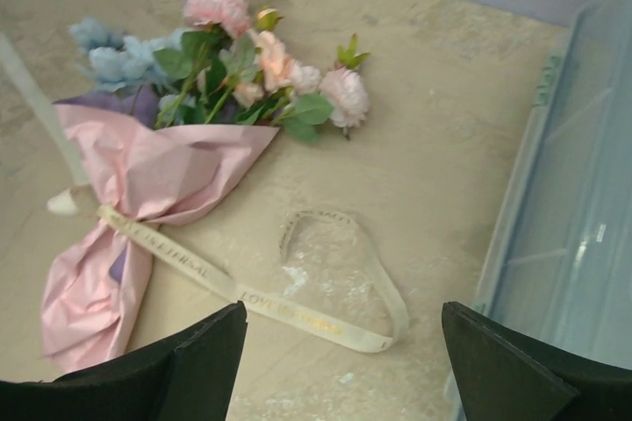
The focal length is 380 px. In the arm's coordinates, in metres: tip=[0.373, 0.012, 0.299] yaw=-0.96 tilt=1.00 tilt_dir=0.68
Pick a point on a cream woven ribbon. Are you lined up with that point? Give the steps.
Cream woven ribbon: pixel (311, 320)
Where the gripper would land if it went straight down: (373, 314)
Offset right in the picture ≈ -0.071 m
Offset up in the picture ≈ -0.006 m
Picture right, in the arm's axes = (cos(yaw), sin(yaw)) = (cos(-0.96), sin(-0.96)) = (0.574, -0.819)
Picture up, in the arm's axes = (-sin(yaw), cos(yaw)) = (0.819, 0.574)
Move = offset right × picture right + offset up × picture up = -0.071 × (0.574, -0.819) + (-0.006) × (0.819, 0.574) = (-0.046, 0.055) m
Target = tip + move = (0.373, 0.012) + (-0.046, 0.055) = (0.327, 0.067) m
Distance to move = √((-0.046)² + 0.055²) = 0.072 m
Lined up (within 0.02 m)? 0.072 ≥ 0.02, so no
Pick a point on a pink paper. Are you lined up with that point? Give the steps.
Pink paper: pixel (166, 171)
Where the gripper would land if it went straight down: (373, 314)
Offset right in the picture ≈ -0.212 m
Offset up in the picture ≈ 0.147 m
Picture right, in the arm's axes = (cos(yaw), sin(yaw)) = (cos(-0.96), sin(-0.96)) = (0.574, -0.819)
Picture up, in the arm's axes = (-sin(yaw), cos(yaw)) = (0.819, 0.574)
Move = offset right × picture right + offset up × picture up = -0.212 × (0.574, -0.819) + 0.147 × (0.819, 0.574) = (-0.001, 0.258) m
Target = tip + move = (0.373, 0.012) + (-0.001, 0.258) = (0.372, 0.270) m
Distance to move = √((-0.001)² + 0.258²) = 0.258 m
Lined up (within 0.02 m)? 0.258 ≥ 0.02, so no
